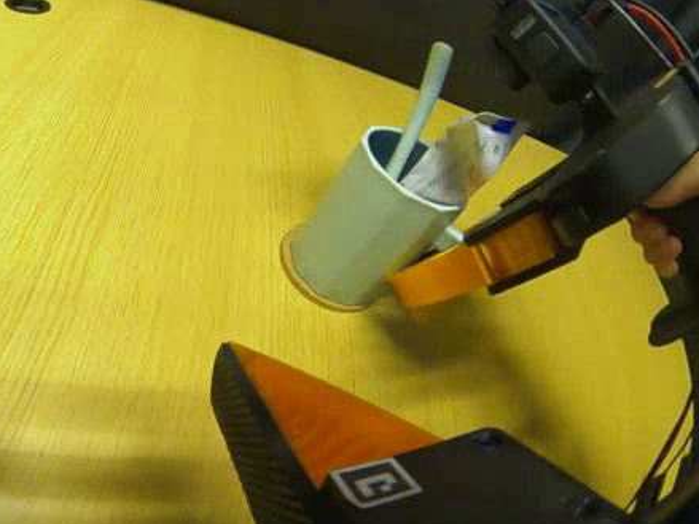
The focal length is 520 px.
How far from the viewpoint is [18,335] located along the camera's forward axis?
0.200 m

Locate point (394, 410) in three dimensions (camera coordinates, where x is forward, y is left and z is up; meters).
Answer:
(0.307, -0.036, -0.101)

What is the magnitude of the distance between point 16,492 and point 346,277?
0.717 ft

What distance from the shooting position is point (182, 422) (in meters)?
0.226

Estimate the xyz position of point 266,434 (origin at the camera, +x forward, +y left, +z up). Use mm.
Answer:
(116, 15, -46)

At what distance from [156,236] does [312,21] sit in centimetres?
43.4

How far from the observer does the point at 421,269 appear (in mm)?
291

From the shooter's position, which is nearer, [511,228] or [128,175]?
[511,228]

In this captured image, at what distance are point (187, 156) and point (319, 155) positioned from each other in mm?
137

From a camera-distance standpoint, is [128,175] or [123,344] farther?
[128,175]

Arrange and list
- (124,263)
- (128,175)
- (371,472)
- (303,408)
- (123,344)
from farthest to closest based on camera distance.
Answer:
(128,175) → (124,263) → (123,344) → (303,408) → (371,472)

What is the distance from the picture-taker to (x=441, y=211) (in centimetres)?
27.2

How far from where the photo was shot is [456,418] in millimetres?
331

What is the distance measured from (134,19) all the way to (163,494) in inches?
21.14

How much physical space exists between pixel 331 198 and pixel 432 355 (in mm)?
148

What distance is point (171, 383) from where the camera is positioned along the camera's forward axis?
0.235 metres

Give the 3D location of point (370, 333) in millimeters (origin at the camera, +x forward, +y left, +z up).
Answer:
(337, -16, -52)

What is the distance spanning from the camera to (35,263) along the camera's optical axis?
22.8cm

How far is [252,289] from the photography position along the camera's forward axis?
305 mm

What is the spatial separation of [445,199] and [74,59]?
1.122 feet

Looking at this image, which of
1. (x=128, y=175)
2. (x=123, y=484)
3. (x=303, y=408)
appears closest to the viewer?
(x=303, y=408)

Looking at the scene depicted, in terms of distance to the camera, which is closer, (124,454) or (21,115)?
(124,454)

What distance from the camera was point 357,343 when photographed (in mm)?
326
